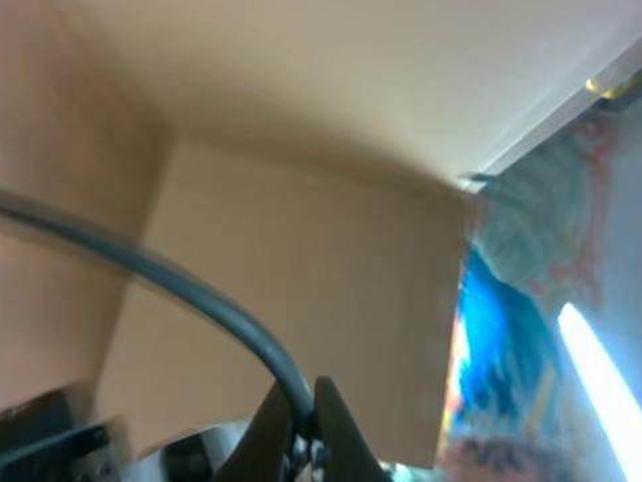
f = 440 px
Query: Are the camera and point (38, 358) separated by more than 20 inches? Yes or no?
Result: yes
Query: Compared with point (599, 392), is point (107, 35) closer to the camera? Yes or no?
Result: yes
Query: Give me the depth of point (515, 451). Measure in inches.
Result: about 106 inches
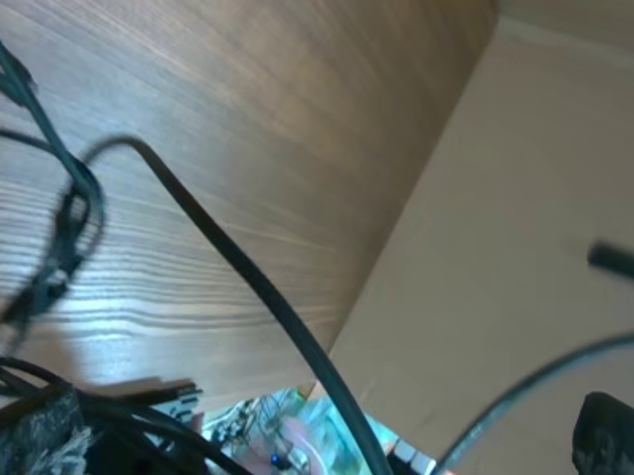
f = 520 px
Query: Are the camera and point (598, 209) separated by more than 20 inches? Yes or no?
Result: yes
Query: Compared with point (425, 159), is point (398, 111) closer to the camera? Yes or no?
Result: yes
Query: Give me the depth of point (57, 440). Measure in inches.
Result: about 3 inches
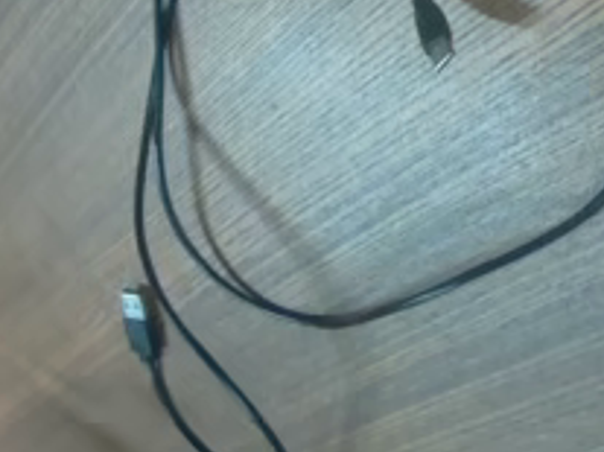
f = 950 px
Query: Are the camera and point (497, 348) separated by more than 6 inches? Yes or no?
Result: yes
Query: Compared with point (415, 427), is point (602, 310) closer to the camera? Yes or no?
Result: yes
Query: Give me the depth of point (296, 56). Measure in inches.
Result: about 13 inches
